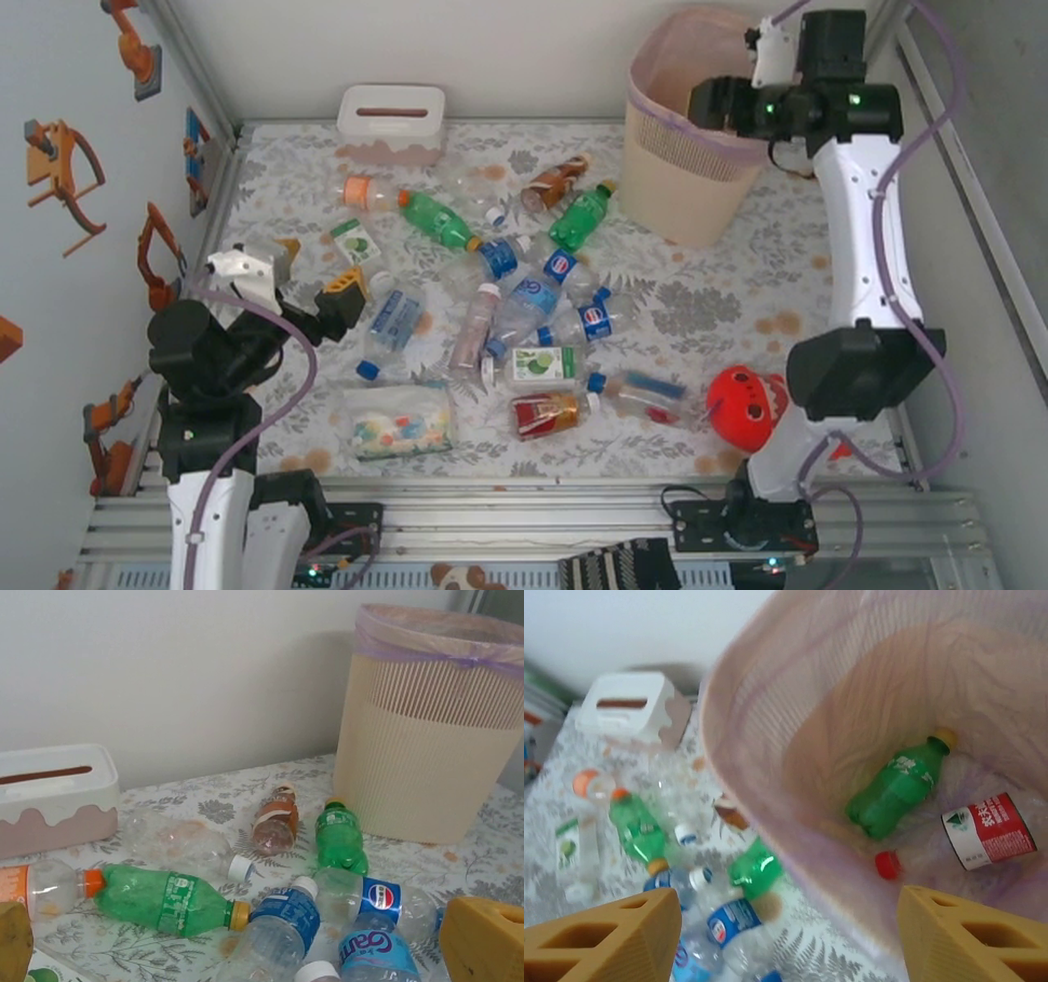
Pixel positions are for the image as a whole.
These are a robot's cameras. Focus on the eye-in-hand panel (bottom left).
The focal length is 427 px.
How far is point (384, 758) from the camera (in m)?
0.580
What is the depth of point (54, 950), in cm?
42.4
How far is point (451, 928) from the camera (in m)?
0.090
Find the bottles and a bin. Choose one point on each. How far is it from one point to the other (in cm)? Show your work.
Bottles: at (172, 898), depth ≈ 42.7 cm
Bin: at (448, 719), depth ≈ 52.5 cm
Gap in the image plane ≈ 38.0 cm
Depth gap = 52.5 - 42.7 = 9.8 cm
Distance = √(gap in the image plane² + depth gap²) = √(38.0² + 9.8²) = 39.2 cm
